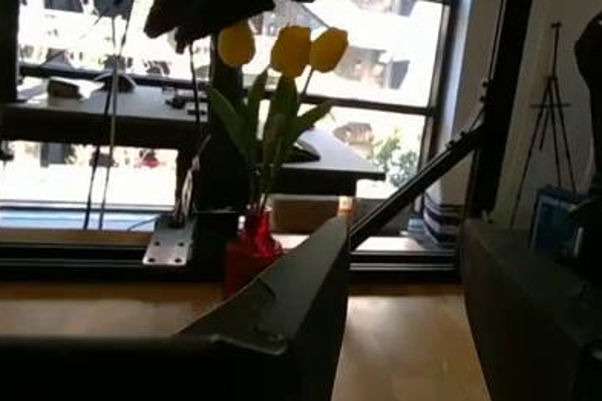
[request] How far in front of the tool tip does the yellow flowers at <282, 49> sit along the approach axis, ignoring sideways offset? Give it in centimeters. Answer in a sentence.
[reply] Depth-wise, along the approach, the yellow flowers at <282, 49> lies in front of the fingers by 37.6cm.
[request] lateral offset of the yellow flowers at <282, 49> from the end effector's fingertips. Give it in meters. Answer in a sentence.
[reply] Lining my fingers up with the yellow flowers at <282, 49> takes a sideways move of 0.088m to the left.
